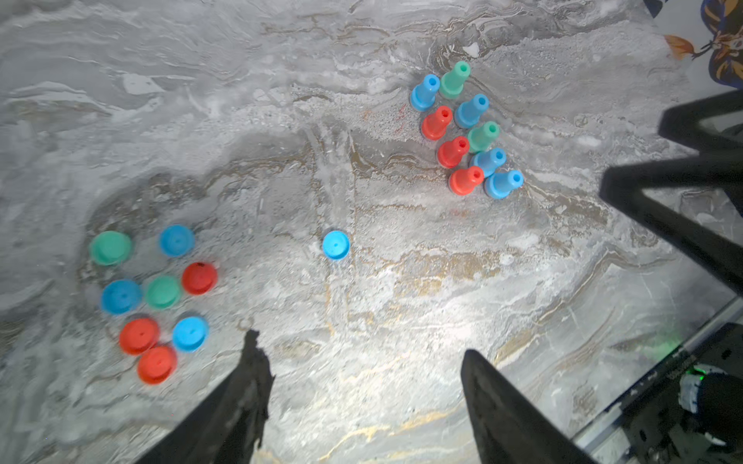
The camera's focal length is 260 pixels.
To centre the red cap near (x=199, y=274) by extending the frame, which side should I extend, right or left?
left
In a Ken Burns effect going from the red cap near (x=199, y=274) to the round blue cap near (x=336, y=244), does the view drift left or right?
right
